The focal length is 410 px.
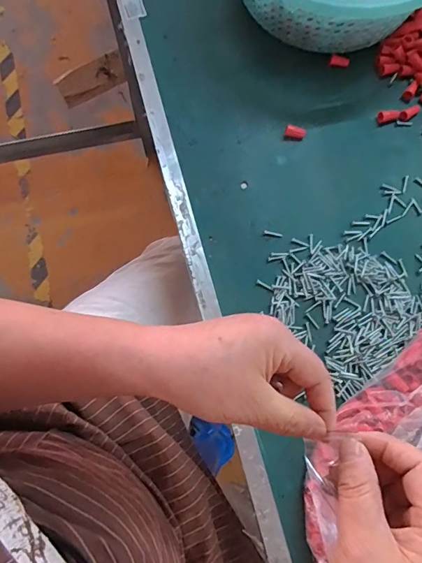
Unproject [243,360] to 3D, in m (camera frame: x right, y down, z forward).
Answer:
(0.019, 0.045, 0.236)

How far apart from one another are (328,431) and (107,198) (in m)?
1.084

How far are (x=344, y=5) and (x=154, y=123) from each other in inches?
8.88

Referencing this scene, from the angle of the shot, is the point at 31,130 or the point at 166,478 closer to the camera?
the point at 166,478

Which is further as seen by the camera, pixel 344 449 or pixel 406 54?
pixel 406 54

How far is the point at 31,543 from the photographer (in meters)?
0.221

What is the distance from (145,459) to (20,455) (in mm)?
121

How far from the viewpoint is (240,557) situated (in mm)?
433

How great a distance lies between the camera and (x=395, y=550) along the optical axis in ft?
0.669

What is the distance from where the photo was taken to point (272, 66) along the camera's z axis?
488 mm

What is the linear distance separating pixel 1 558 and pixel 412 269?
16.52 inches

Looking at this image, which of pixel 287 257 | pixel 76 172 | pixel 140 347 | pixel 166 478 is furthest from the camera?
pixel 76 172

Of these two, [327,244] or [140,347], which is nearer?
[140,347]

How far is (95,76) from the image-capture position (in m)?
1.133

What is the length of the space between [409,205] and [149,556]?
0.411 metres

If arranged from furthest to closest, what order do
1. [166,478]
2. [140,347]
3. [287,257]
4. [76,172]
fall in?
[76,172] > [287,257] > [166,478] > [140,347]

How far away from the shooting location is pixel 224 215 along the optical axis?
449 millimetres

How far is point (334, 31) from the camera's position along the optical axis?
435 millimetres

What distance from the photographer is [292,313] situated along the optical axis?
42.2cm

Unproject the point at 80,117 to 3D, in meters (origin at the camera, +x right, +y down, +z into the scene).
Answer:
(-0.418, -0.526, 1.317)

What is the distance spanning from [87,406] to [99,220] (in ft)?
3.008

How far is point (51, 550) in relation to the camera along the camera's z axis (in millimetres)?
229

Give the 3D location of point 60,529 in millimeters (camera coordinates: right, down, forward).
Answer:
(-99, 163, 270)
